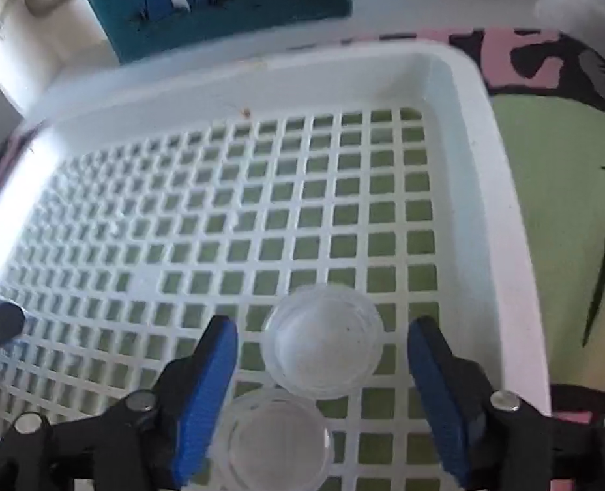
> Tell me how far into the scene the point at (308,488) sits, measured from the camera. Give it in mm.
Roughly 114 millimeters.
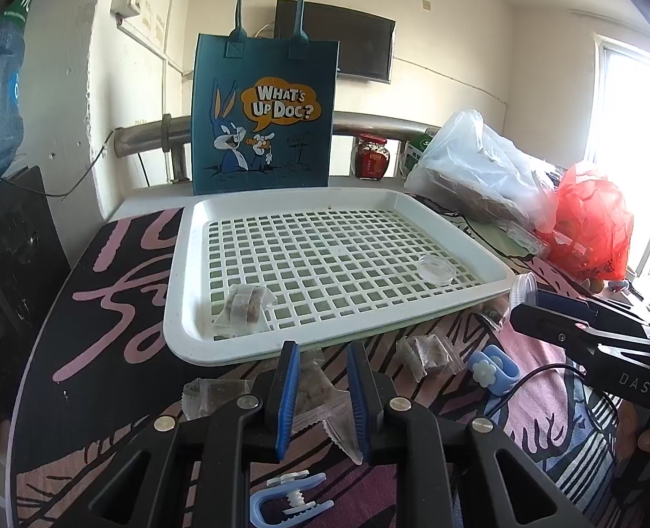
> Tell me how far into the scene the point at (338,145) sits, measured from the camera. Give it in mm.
Roughly 1469 millimeters.
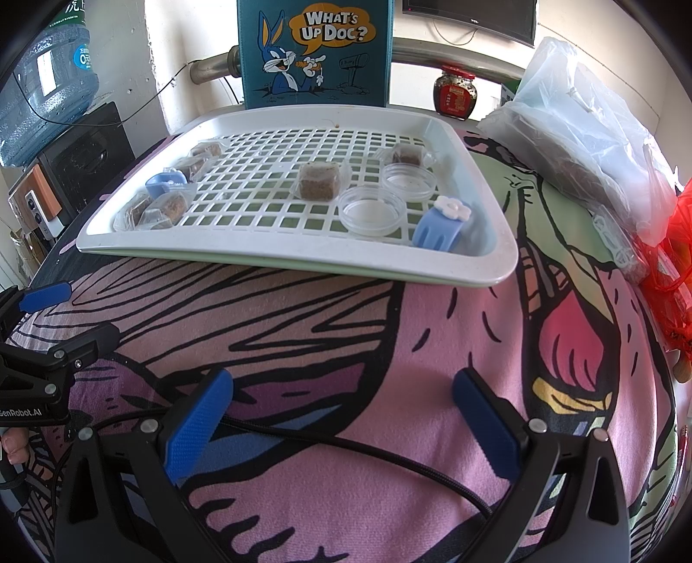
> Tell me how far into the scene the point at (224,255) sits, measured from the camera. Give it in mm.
Roughly 111 millimeters.
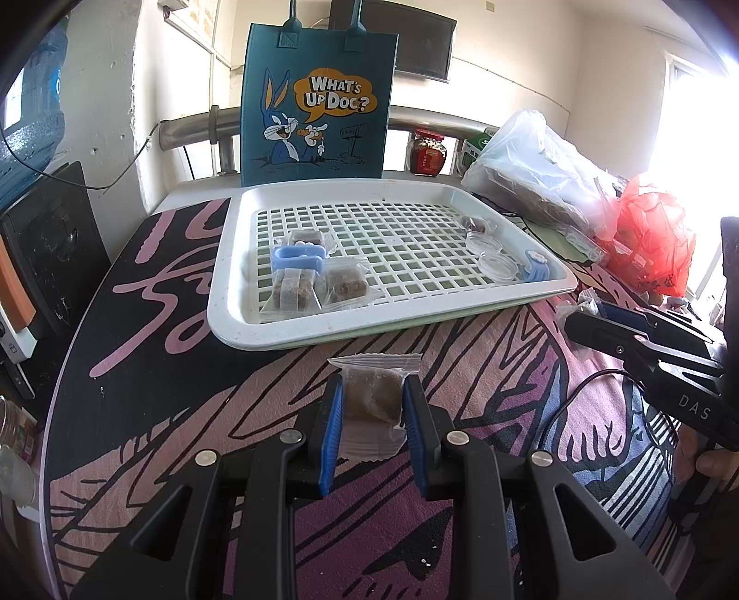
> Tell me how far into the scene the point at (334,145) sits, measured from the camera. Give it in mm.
Roughly 433 millimeters.
